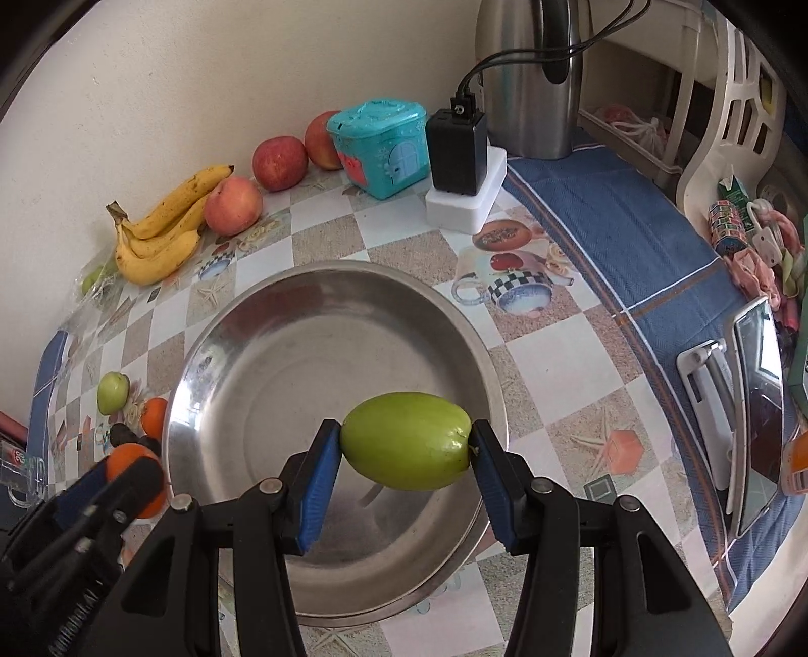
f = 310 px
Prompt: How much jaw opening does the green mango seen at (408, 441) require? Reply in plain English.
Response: My estimate is 1.9 in.

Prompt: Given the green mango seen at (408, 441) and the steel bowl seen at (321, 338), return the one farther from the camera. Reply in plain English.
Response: The steel bowl is the more distant one.

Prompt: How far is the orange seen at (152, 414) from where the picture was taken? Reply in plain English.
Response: Its depth is about 7.5 in.

